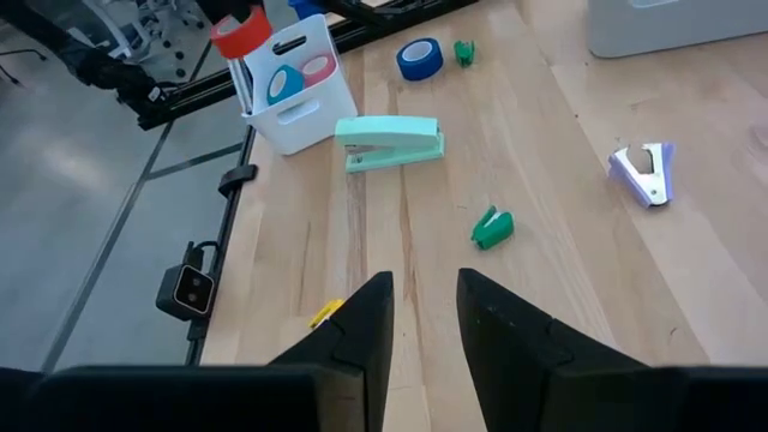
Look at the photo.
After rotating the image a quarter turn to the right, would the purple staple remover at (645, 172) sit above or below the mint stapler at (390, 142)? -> Below.
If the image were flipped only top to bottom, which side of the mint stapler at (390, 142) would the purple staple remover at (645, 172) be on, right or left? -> Right.
